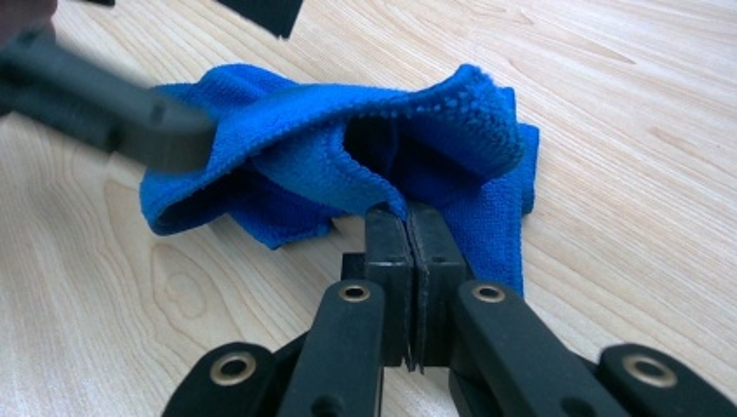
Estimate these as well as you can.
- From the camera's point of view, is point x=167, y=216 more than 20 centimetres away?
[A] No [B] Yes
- A
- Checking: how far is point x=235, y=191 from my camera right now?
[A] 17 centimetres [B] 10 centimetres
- A
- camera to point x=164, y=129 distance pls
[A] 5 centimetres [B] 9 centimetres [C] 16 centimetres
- B
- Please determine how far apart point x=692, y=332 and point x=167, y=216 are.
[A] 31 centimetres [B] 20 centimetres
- B
